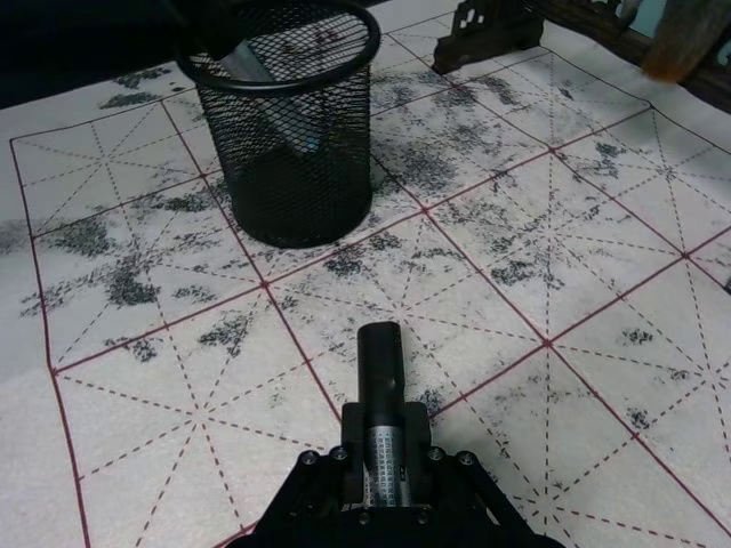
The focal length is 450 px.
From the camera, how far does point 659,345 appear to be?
0.679 feet

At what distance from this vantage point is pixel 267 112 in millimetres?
182

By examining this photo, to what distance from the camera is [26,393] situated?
0.19 metres

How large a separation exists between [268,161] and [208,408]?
0.366 feet

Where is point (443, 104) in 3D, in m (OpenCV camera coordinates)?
(0.056, -0.125, 0.326)

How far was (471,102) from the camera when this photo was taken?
328 mm

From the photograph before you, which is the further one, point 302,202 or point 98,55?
point 98,55

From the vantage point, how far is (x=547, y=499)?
0.556ft

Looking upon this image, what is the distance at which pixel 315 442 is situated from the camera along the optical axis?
0.18 meters

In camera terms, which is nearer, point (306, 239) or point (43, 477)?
point (43, 477)

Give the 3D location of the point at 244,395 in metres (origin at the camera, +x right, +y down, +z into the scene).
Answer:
(-0.053, 0.053, 0.195)

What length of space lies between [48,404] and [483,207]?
238 millimetres

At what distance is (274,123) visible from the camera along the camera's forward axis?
187 mm

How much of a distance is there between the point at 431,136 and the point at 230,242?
0.15m

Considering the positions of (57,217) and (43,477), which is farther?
(57,217)

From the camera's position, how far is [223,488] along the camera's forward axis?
0.17m

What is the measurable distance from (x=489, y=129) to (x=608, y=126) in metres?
0.08
